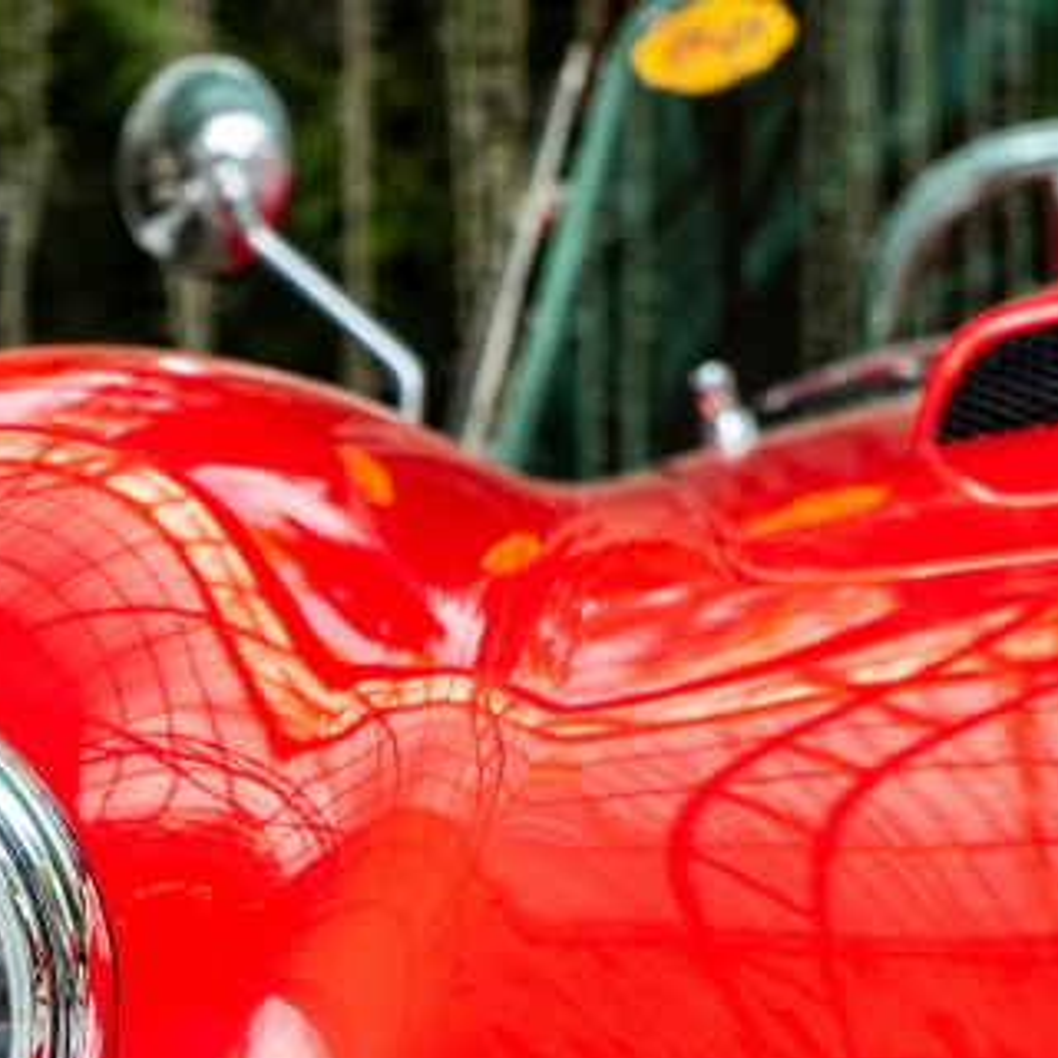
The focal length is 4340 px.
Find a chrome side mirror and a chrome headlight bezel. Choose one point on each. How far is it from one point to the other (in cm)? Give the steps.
Chrome side mirror: pixel (236, 196), depth ≈ 195.5 cm
Chrome headlight bezel: pixel (28, 907), depth ≈ 123.7 cm
Difference in the image plane ≈ 31.3 cm
Depth difference = 195.5 − 123.7 = 71.8 cm
Total distance = √(difference in the image plane² + depth difference²) = √(31.3² + 71.8²) = 78.3 cm
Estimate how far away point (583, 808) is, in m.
1.29
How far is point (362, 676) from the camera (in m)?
1.35
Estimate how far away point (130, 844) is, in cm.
127.6
